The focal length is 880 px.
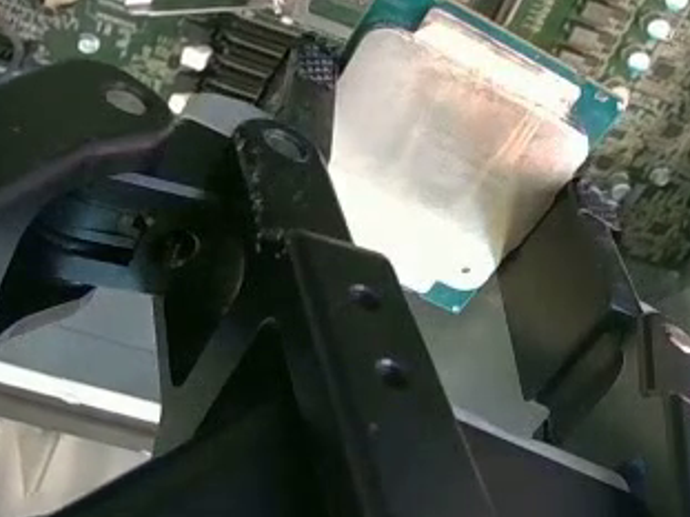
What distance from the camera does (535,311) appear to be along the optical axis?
0.141m

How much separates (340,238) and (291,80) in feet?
0.153

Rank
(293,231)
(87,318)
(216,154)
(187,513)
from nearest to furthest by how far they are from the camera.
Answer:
(187,513) → (293,231) → (216,154) → (87,318)

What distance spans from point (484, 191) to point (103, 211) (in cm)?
6.9

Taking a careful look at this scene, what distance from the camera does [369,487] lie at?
0.067 metres

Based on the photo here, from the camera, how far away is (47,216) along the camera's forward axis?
0.330 feet

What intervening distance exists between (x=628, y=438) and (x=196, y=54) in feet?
0.793

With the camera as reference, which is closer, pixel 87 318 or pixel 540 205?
pixel 540 205

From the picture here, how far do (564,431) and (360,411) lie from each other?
0.056 m

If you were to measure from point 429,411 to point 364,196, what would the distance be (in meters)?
0.076

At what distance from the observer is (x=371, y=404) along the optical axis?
74 mm

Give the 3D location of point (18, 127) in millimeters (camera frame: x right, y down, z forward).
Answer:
(-33, -13, 90)

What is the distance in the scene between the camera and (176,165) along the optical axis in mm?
107

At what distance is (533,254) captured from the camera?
148mm

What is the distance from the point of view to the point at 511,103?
137 mm

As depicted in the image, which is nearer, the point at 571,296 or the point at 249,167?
the point at 249,167

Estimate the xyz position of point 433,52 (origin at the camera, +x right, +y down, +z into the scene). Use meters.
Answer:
(0.014, -0.032, 0.133)

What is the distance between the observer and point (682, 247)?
37.0 centimetres

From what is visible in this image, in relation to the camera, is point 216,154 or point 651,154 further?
point 651,154

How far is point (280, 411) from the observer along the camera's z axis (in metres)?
0.079

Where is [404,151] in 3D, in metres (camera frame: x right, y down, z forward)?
(0.010, -0.017, 0.143)

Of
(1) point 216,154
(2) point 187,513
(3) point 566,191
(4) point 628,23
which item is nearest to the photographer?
(2) point 187,513

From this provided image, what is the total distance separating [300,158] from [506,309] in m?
0.056
